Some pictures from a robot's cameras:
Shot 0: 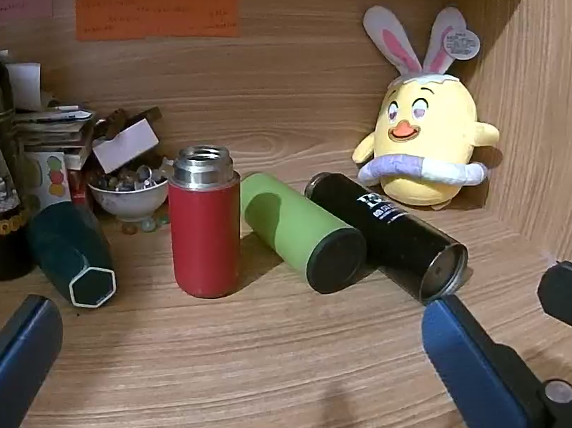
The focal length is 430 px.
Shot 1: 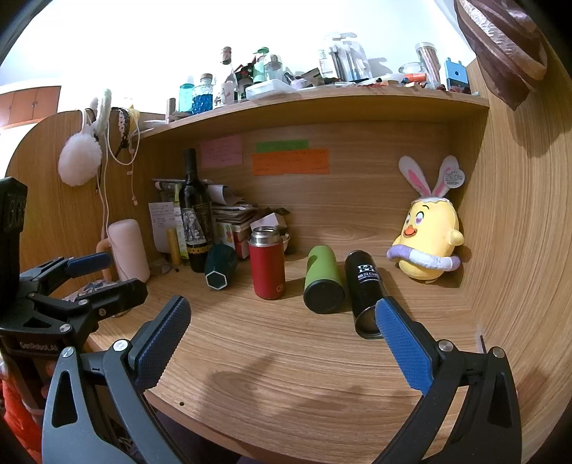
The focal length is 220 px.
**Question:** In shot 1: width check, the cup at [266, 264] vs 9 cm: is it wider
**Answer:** Nope

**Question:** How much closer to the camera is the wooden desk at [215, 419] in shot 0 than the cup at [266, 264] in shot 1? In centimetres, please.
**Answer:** 12.5

